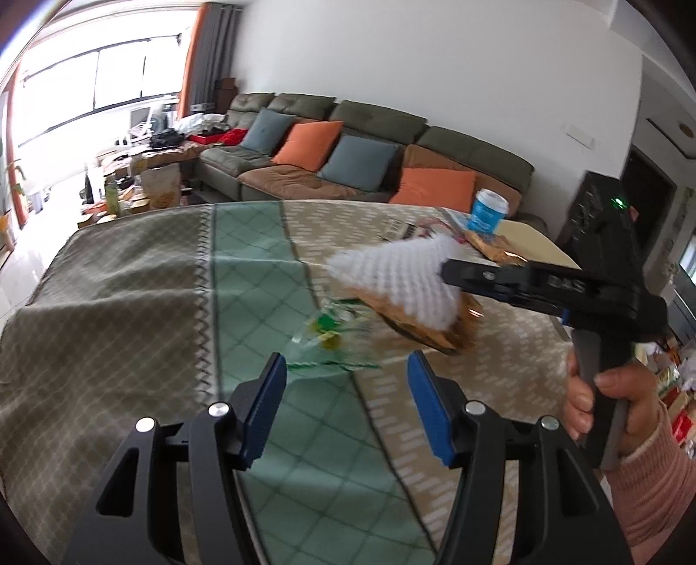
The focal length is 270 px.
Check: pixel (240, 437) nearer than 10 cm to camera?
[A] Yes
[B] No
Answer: [A]
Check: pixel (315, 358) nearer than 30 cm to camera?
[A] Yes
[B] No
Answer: [A]
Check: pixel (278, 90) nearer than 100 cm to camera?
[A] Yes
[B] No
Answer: [B]
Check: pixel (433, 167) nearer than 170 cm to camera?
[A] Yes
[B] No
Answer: [A]
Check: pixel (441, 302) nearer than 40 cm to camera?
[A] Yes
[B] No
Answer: [A]
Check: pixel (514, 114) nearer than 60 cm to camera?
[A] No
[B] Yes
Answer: [A]
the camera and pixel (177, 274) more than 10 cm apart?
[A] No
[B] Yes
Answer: [B]
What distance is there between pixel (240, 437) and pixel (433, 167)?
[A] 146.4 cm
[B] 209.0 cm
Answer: [A]
